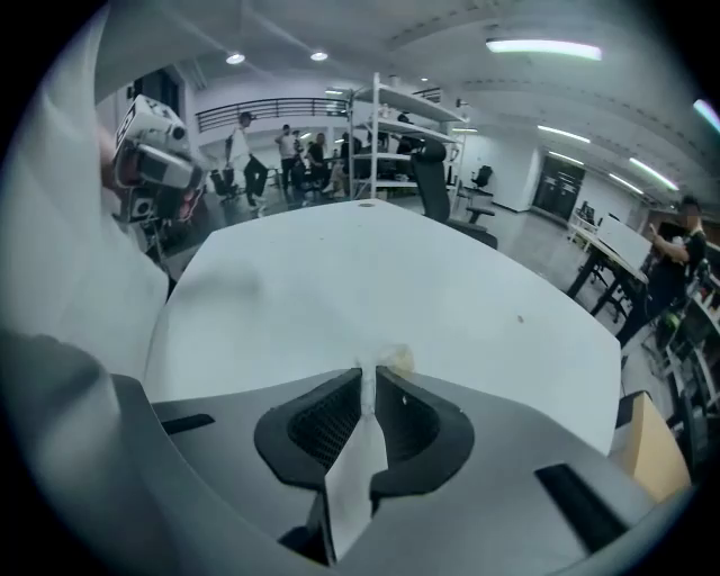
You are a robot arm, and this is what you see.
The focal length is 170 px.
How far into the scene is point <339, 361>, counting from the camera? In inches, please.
5.4in
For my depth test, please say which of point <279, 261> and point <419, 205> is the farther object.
point <419, 205>
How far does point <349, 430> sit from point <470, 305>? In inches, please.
7.2in
